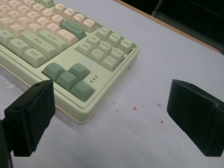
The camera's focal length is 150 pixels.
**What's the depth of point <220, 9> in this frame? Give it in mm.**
I'd say 1343 millimeters.

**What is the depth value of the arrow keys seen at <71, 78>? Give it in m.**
About 0.152 meters from the camera.

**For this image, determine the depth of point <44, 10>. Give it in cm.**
Depth: 22.0 centimeters.

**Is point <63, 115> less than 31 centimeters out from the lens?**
yes

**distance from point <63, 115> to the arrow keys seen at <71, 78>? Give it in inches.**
~1.6 inches

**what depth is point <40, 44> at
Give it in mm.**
Looks like 170 millimeters.

